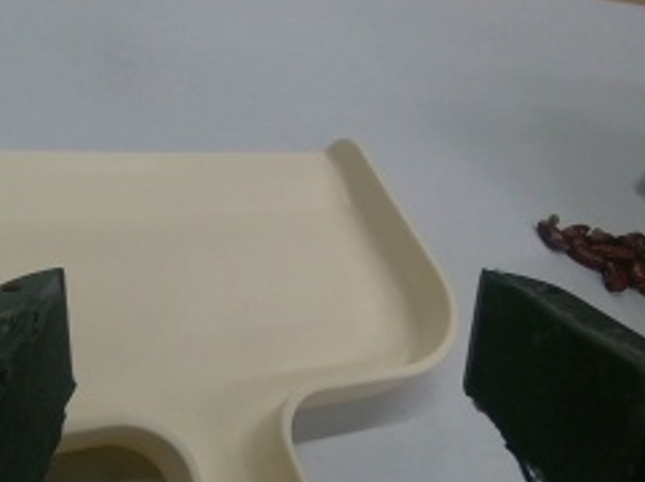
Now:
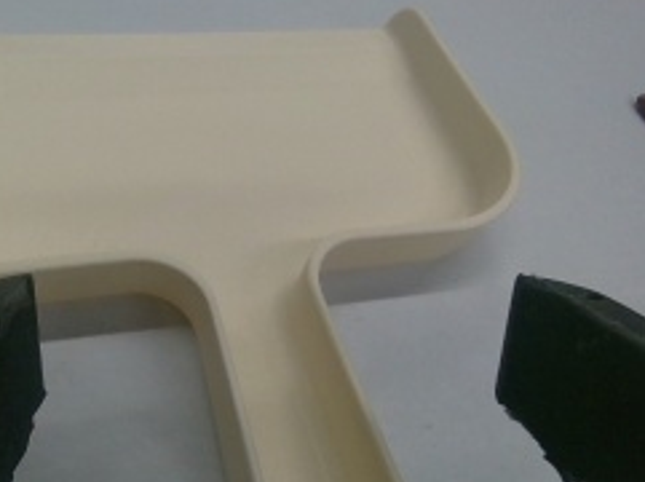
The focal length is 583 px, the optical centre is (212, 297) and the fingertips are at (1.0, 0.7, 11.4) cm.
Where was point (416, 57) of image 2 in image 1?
[356, 186]
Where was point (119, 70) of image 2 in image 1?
[74, 191]
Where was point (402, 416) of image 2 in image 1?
out of view
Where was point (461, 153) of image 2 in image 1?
[402, 287]
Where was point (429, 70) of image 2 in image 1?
[369, 202]
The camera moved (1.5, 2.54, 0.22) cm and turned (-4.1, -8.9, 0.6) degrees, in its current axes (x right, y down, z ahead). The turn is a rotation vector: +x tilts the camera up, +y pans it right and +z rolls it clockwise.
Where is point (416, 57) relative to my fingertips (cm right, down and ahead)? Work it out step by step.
Match in image 1: (356, 186)
Lens distortion: small
Corrected for the turn = (356, 186) rotated by (4.1, 8.9, -0.6) degrees = (459, 133)
Disparity in y = 133 - 57 = 76 px
Pixels from centre = 133 - 297 = -164 px
Depth = (focal length * move down - pixels from centre * move ahead) / disparity = (583 * 2.54 - (-164) * 0.22) / 76 = (1480.82 - (-36.08)) / 76 = 1516.9 / 76 = 20.0 cm
Right of the camera = (x - centre x) * depth / focal length = (416 - 212) * 20.0 / 583 = 7.0 cm
Down from the camera = (y - centre y) * depth / focal length = (57 - 297) * 20.0 / 583 = -8.2 cm
Offset = (right, down, depth) - fingertips = (7.0, -8.2, 20.0) - (1.0, 0.7, 11.4) = (6.0, -8.9, 8.6) cm
Is that point where the fingertips would close? no
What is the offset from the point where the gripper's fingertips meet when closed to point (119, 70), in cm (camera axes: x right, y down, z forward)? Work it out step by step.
Match in image 1: (74, 191)
Lens distortion: small
Corrected for the turn = (74, 191) rotated by (4.1, 8.9, -0.6) degrees = (164, 151)
Disparity in y = 151 - 70 = 81 px
Pixels from centre = 151 - 297 = -146 px
Depth = (focal length * move down - pixels from centre * move ahead) / disparity = (583 * 2.54 - (-146) * 0.22) / 81 = (1480.82 - (-32.12)) / 81 = 1512.94 / 81 = 18.7 cm
Right of the camera = (x - centre x) * depth / focal length = (119 - 212) * 18.7 / 583 = -3.0 cm
Down from the camera = (y - centre y) * depth / focal length = (70 - 297) * 18.7 / 583 = -7.3 cm
Offset = (right, down, depth) - fingertips = (-3.0, -7.3, 18.7) - (1.0, 0.7, 11.4) = (-4.0, -8.0, 7.3) cm
Is that point where the fingertips would close? no
